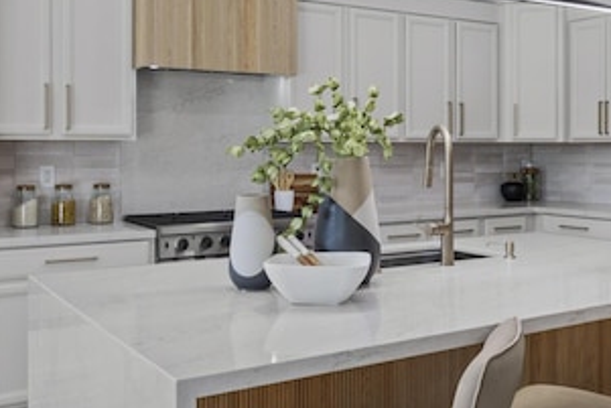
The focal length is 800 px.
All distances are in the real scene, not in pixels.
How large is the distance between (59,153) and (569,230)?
317 cm

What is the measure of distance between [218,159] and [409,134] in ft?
4.12

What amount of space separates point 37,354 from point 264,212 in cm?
72

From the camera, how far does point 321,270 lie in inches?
71.4

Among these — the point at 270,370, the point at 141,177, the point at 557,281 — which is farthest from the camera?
the point at 141,177

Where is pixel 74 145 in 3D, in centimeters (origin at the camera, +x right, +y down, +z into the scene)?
(-122, -32, 438)

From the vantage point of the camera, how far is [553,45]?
523cm

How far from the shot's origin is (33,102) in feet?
13.1

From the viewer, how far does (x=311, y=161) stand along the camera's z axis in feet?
17.0

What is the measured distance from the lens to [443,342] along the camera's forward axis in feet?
5.15

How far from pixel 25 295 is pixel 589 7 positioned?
2745 millimetres

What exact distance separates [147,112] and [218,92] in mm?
443

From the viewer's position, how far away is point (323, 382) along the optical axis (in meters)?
2.09

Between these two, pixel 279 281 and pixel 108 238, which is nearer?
pixel 279 281

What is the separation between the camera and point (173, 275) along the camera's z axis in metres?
2.31

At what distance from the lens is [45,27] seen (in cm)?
399

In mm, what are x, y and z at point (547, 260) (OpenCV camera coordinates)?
(780, 184, 2528)

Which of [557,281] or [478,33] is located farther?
[478,33]

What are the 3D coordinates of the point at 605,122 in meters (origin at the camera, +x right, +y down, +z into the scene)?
(1.93, -0.52, 4.97)

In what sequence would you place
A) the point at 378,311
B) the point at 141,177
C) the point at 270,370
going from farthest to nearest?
the point at 141,177 → the point at 378,311 → the point at 270,370

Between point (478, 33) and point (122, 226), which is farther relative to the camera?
point (478, 33)

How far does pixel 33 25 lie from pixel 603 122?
3.40m

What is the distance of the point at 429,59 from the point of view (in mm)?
5192
